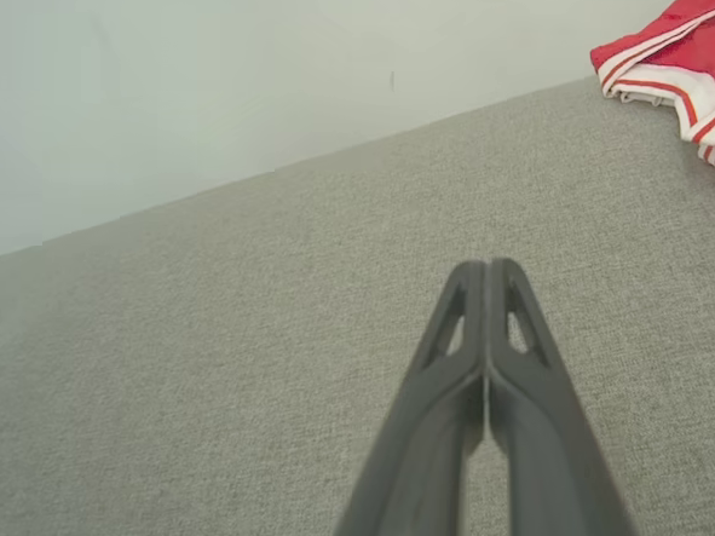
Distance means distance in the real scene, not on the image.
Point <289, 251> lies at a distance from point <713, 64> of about 25.1 centimetres.
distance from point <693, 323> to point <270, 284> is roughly 21.5 centimetres
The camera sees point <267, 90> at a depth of 65.6 centimetres.
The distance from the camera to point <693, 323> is 19.9 centimetres.
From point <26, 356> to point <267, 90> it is 36.6 centimetres.
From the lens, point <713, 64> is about 26.1 centimetres away.
